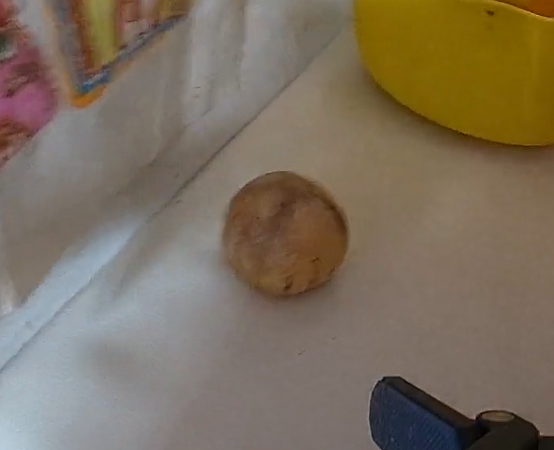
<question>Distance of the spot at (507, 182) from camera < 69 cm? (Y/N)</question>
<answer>Y</answer>
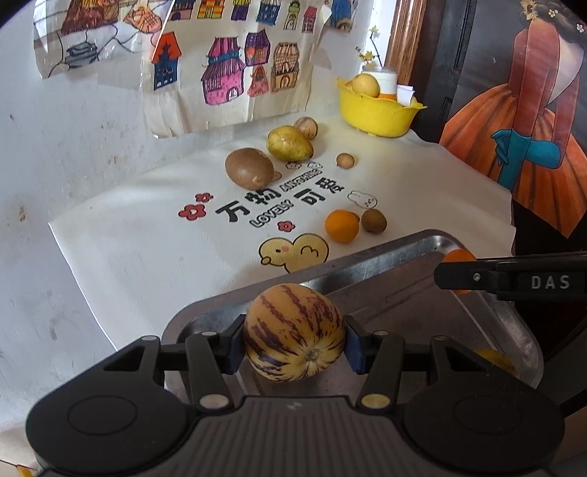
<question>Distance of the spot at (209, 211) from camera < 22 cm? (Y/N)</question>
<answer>N</answer>
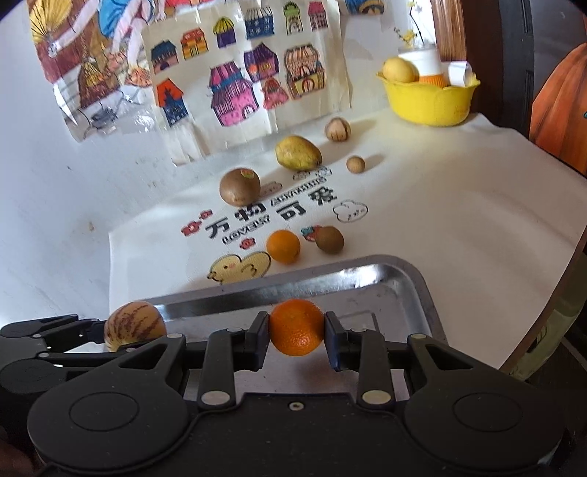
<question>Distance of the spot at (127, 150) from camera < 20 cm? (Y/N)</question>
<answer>N</answer>
